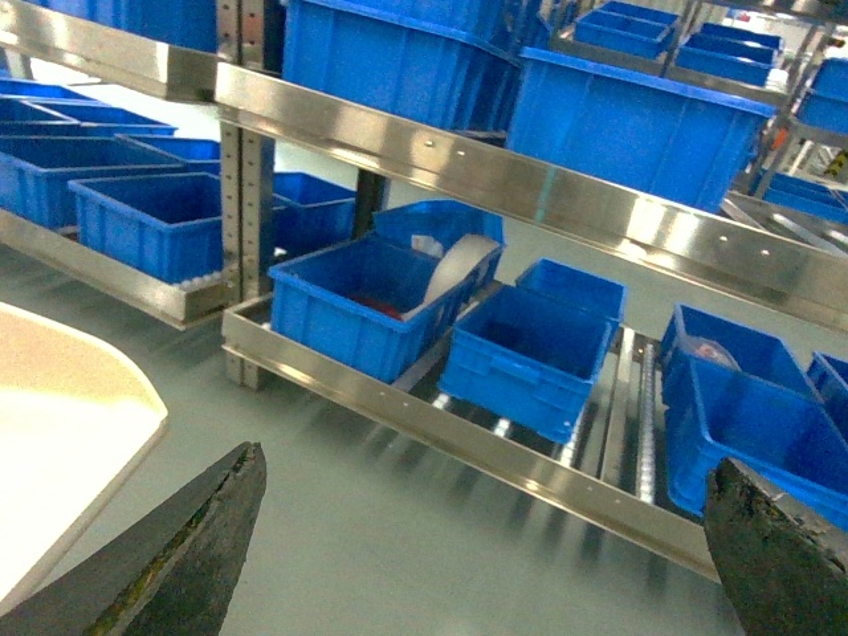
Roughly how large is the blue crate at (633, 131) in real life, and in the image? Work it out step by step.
Physical size ≈ 33.8 cm
Opposite edges: (519, 103), (746, 160)
Size in the image = sqrt((746 - 519)^2 + (160 - 103)^2) = 234 px
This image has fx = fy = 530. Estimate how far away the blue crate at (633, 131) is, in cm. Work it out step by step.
Distance = focal length * physical size / size in the image = 530 * 33.8 / 234 = 76.6 cm
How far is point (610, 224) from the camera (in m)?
0.816
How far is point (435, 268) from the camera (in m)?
1.594
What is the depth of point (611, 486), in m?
1.038
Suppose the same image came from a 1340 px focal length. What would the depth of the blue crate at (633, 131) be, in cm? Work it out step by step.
Distance = focal length * physical size / size in the image = 1340 * 33.8 / 234 = 193.6 cm
